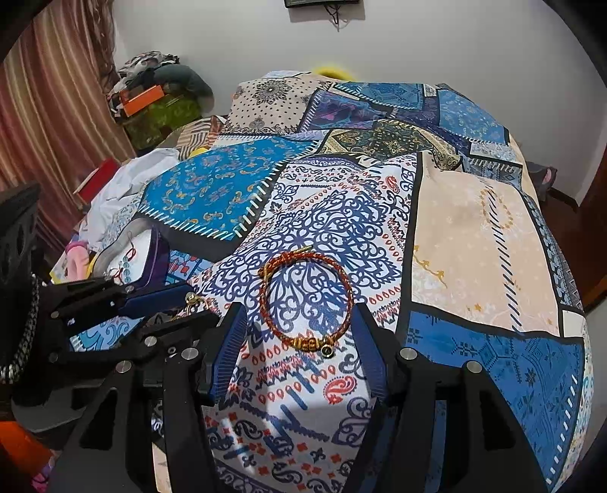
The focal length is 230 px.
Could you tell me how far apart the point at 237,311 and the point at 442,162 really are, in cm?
33.9cm
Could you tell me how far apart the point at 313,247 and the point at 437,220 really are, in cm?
11.6cm
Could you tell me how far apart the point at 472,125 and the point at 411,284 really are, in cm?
55.7cm
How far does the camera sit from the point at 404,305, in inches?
5.0in
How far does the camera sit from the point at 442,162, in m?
0.280m
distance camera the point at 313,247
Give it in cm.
15.6cm
